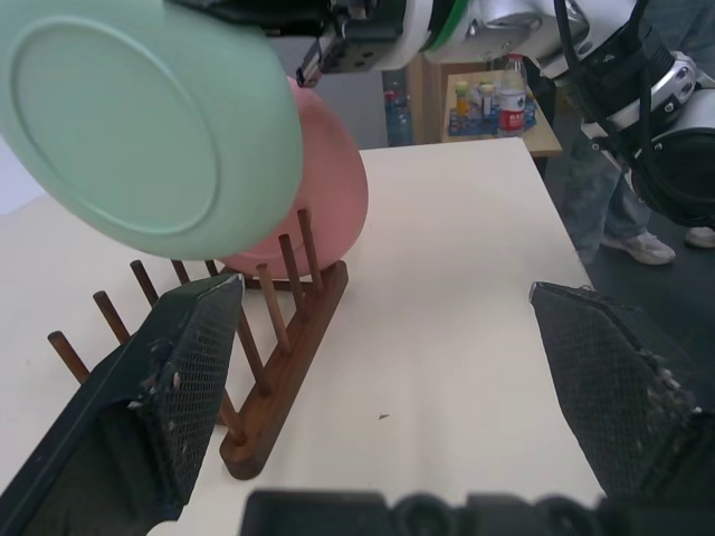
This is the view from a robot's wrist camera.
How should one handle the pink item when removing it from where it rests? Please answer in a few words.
Grip the rim and lift gently.
How much further away from here is pixel column 525, row 133 than the green plate at column 150, row 123? Give it in cm.
90.3cm
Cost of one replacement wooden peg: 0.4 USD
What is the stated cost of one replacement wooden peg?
One replacement wooden peg costs 0.4 USD.
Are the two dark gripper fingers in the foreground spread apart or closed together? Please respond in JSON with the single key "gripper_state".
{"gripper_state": "spread apart"}
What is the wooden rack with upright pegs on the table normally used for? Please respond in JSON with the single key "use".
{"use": "holding plates upright for drying or storage"}
The pink plate at column 329, row 195 is how far from the camera? Give it in cm.
31.1cm
